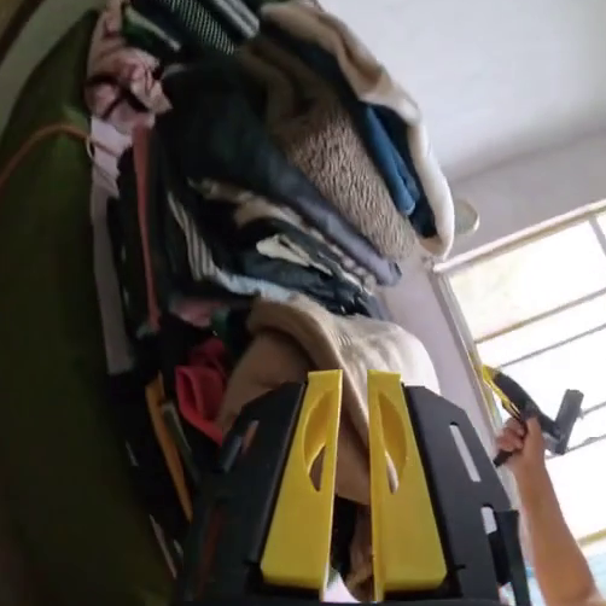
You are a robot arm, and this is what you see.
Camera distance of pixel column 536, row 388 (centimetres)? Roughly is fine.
210 centimetres.
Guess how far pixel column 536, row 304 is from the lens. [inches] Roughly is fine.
86 inches.
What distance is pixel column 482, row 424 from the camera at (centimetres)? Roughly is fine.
211 centimetres.
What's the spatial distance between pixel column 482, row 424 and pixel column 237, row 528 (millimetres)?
2553 millimetres.
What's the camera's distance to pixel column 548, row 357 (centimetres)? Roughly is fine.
210 centimetres.
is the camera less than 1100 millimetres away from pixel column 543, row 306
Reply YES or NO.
NO.
